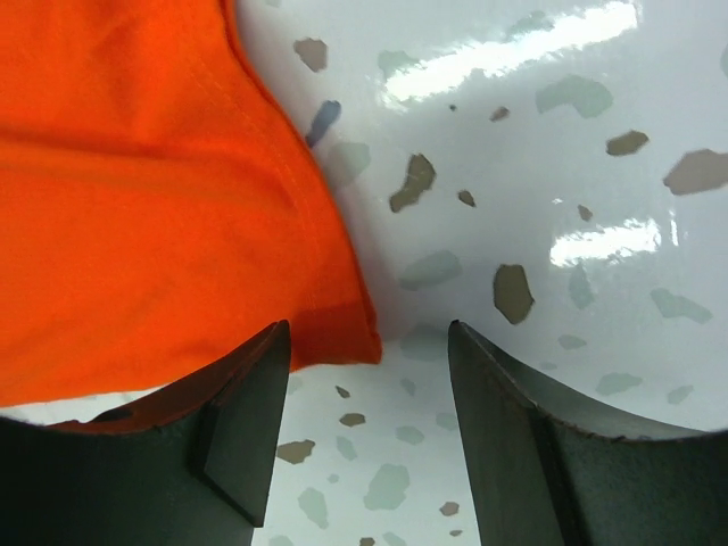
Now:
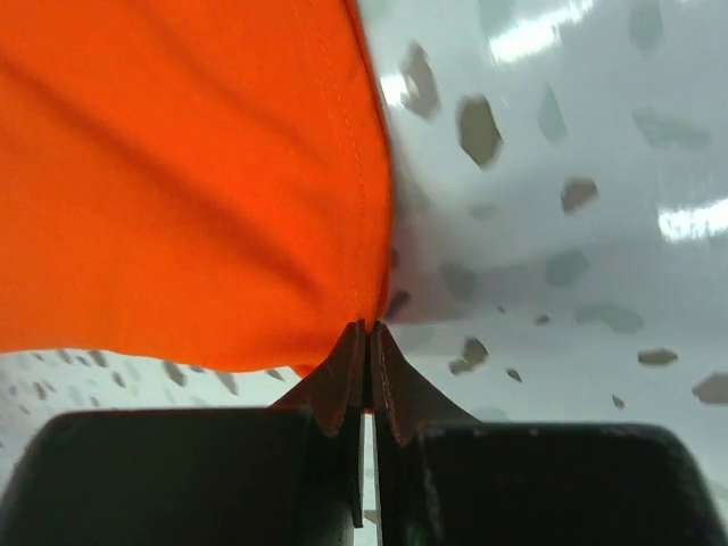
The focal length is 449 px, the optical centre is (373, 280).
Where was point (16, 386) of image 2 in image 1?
out of view
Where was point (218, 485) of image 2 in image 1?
on the gripper
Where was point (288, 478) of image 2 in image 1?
on the gripper
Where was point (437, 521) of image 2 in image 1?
on the gripper
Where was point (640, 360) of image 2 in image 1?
[610, 149]
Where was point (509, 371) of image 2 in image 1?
[460, 194]
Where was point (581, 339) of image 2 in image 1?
[544, 133]
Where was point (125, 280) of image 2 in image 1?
out of view
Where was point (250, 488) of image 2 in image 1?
on the gripper
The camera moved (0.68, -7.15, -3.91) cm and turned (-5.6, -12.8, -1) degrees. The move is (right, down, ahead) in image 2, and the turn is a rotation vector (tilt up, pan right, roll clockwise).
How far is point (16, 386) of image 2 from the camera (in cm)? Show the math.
Same point in image 1: out of view, so can't triangulate
Estimated depth ≈ 36.4 cm
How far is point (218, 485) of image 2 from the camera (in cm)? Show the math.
Same point in image 1: it moves with the camera, so can't triangulate
Estimated depth ≈ 3.0 cm
